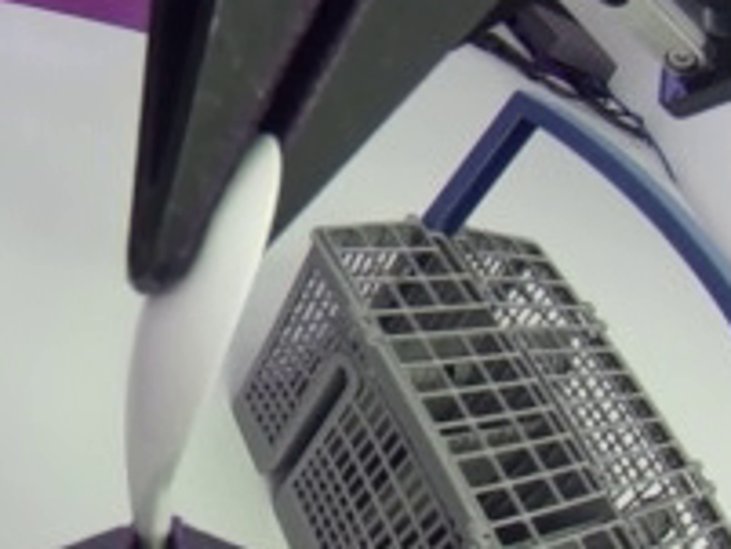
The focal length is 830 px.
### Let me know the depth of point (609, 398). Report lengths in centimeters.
roughly 37.1 centimeters

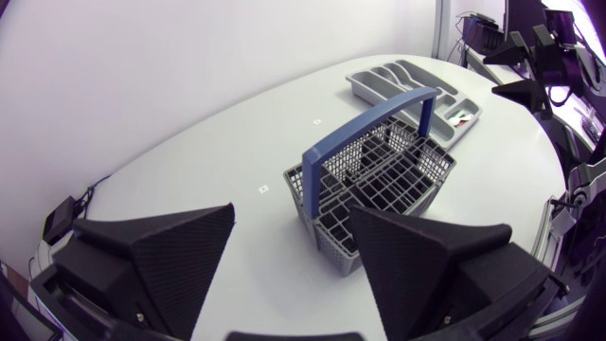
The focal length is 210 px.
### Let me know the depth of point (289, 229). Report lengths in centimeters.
roughly 35.8 centimeters

